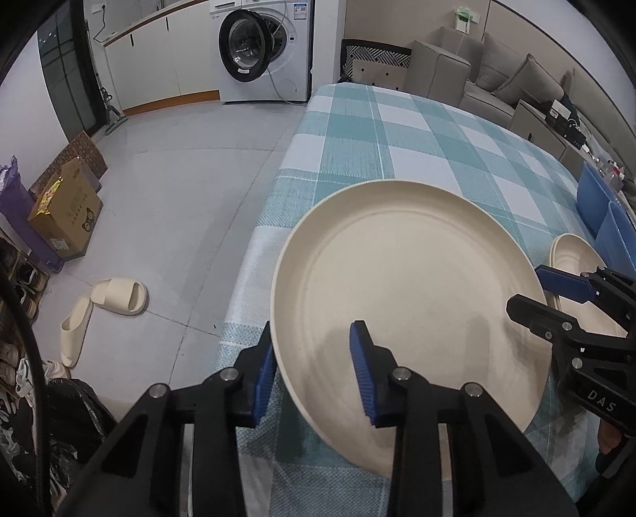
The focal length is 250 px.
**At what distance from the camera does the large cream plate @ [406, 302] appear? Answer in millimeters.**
Approximately 144 mm.

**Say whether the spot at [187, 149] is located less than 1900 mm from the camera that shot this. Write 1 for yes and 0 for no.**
1

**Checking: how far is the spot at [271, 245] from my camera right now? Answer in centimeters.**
The depth is 16.8 cm.

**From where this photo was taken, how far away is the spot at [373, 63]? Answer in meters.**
Maybe 1.361 m.

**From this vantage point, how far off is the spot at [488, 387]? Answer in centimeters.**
Roughly 11.0 cm from the viewpoint.

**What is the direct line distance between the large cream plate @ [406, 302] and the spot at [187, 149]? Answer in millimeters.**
Looks like 1282 mm.

